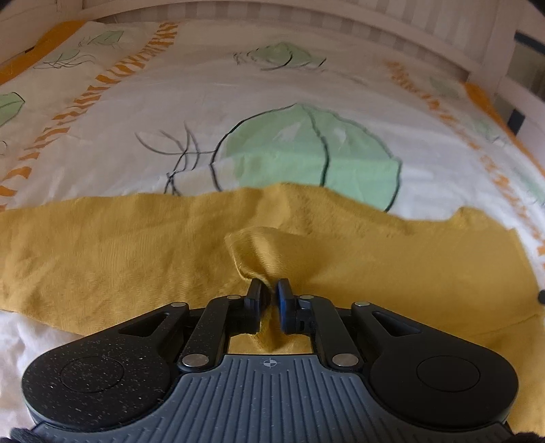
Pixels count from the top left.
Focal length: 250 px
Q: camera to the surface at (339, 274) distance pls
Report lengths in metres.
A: 0.181
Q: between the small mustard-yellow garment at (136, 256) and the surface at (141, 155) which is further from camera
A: surface at (141, 155)
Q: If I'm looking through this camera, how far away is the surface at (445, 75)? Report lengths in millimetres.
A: 749
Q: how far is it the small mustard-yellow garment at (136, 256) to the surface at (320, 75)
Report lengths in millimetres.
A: 542
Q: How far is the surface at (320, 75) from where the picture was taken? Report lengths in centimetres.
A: 49.9
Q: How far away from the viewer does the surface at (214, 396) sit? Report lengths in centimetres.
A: 4.8
